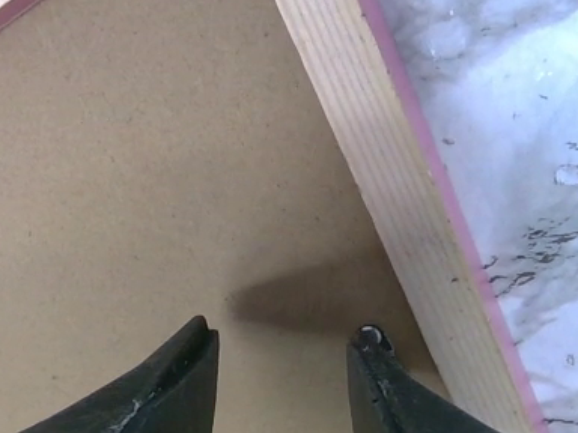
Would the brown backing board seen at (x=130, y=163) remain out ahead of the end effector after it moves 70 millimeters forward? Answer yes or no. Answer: No
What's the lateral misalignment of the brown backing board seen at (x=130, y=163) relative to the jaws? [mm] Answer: Left: 41 millimeters
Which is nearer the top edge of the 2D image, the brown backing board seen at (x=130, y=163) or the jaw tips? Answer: The brown backing board seen at (x=130, y=163)
